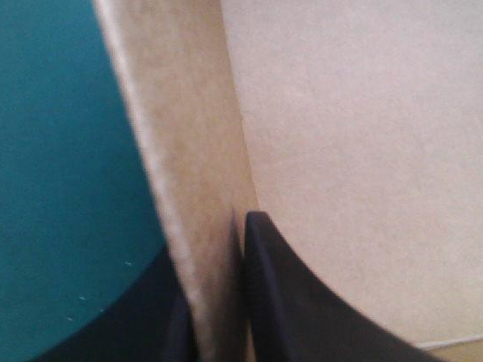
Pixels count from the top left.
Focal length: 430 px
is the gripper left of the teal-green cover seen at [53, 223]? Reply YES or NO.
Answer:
NO
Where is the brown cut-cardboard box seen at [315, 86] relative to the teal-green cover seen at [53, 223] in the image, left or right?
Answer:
right
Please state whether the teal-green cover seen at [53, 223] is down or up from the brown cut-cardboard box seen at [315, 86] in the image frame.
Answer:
down
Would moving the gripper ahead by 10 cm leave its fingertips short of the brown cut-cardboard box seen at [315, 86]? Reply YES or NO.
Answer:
NO
